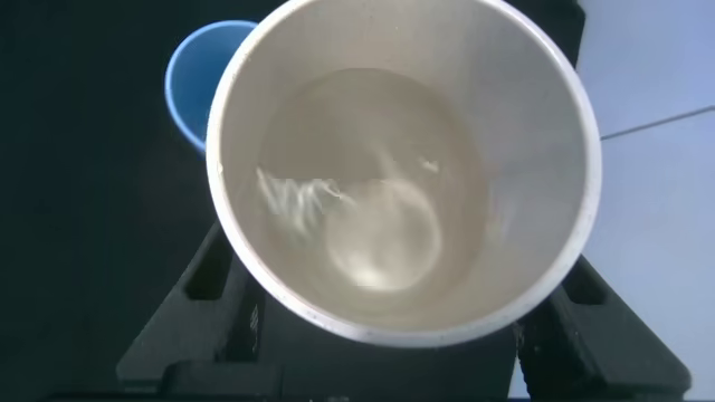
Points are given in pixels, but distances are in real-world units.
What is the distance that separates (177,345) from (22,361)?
9.93 inches

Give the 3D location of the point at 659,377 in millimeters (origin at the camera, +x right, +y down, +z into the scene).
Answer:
(54, 30, 63)

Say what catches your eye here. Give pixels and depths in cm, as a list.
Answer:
- beige cup (402, 168): 12.7 cm

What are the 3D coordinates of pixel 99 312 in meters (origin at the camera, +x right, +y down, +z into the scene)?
(-0.175, 0.074, 0.247)

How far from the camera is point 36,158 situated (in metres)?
0.249

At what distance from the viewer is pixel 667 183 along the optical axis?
287 millimetres

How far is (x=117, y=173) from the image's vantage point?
26.4 centimetres

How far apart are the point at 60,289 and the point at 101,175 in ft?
0.268

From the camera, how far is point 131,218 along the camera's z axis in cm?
26.2

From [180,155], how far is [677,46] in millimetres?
422

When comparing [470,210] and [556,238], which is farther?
[470,210]

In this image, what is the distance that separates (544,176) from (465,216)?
3.1 centimetres

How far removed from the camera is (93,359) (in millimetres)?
242

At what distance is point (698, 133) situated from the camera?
0.275m

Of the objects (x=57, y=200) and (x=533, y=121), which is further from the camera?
(x=57, y=200)

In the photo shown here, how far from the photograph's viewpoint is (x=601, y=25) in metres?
0.388

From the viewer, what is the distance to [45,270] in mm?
240

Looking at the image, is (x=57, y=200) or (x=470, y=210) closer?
(x=470, y=210)
